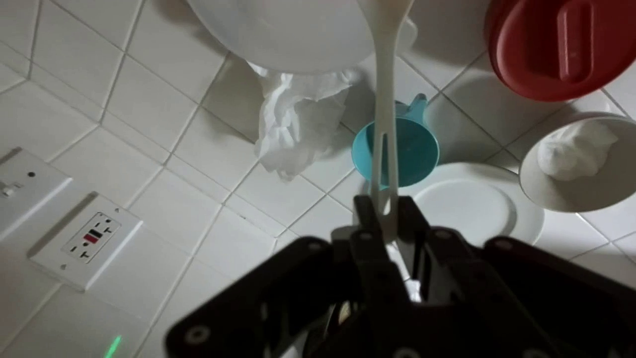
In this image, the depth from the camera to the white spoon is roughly 16 cm.
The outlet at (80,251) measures 7 cm across.
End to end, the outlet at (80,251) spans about 11 cm.
